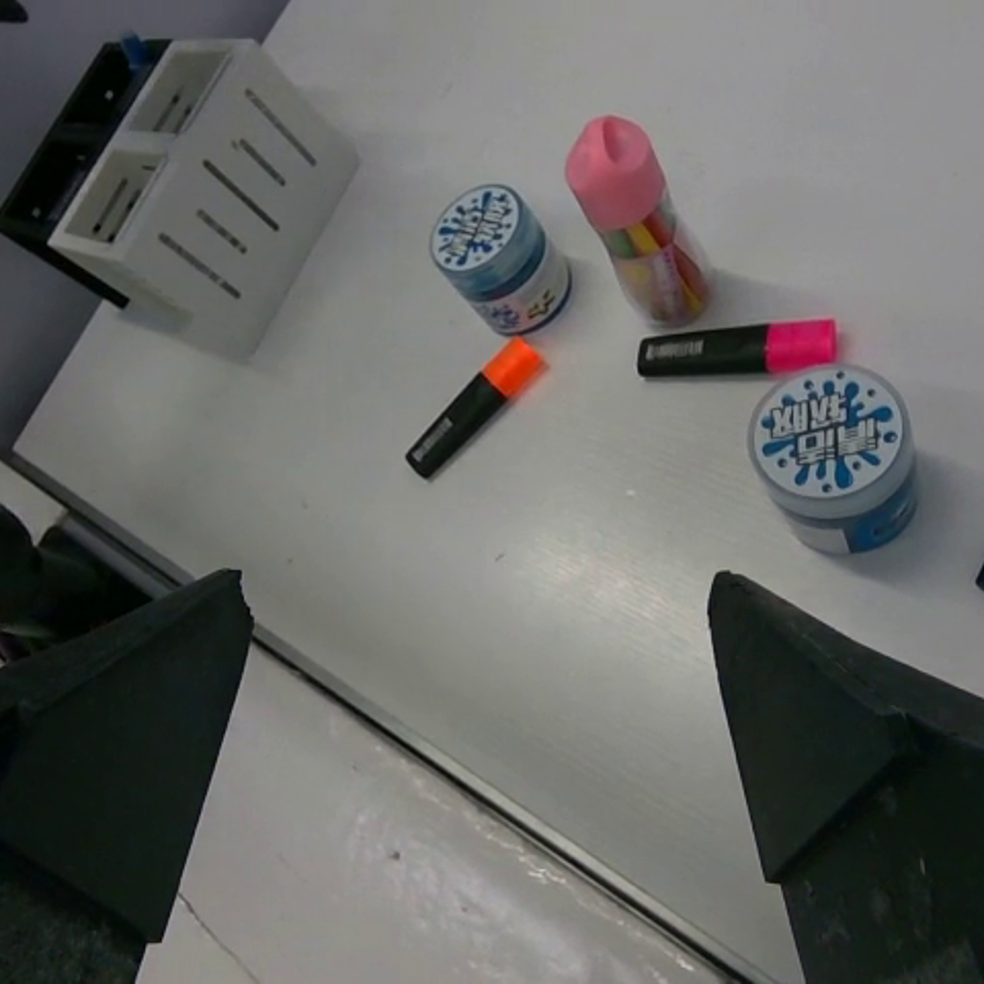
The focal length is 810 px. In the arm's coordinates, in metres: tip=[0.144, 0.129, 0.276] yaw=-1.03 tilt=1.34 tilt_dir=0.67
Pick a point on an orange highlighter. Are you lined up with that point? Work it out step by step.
Orange highlighter: pixel (519, 363)
Spot straight below the gripper: (776, 748)
Error right in the image ≈ -0.121 m
Error up in the image ≈ 0.229 m
Image right, in the arm's axes = (cos(yaw), sin(yaw)) = (cos(-1.03), sin(-1.03)) = (0.515, -0.857)
Image up, in the arm's axes = (-sin(yaw), cos(yaw)) = (0.857, 0.515)
Move = error right × image right + error up × image up = -0.121 × (0.515, -0.857) + 0.229 × (0.857, 0.515) = (0.134, 0.222) m
Goal = tip + move = (0.144, 0.129) + (0.134, 0.222) = (0.278, 0.351) m
Distance to move = √(0.134² + 0.222²) = 0.259 m
Lined up (within 0.02 m)? 0.259 ≥ 0.02, so no
